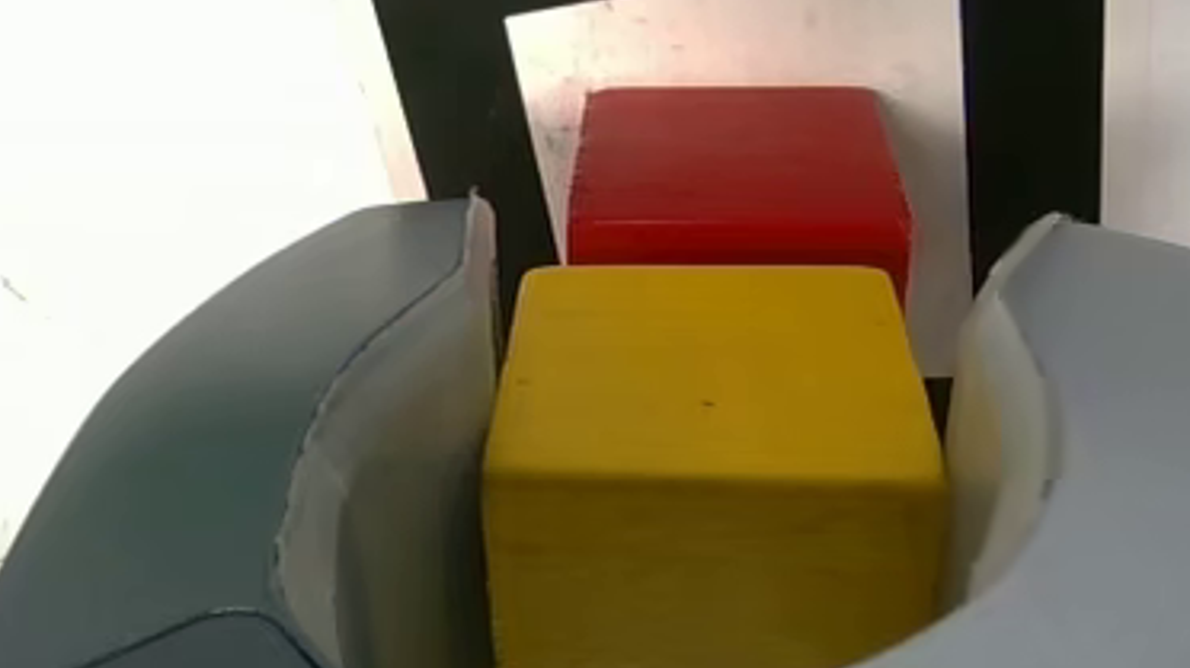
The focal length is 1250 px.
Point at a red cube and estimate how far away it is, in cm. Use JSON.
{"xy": [692, 174], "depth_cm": 15.4}
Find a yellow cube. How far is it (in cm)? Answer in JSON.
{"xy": [714, 468], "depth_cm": 10.7}
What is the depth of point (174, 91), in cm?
19.1
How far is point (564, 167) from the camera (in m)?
0.19
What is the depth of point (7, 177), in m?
0.20
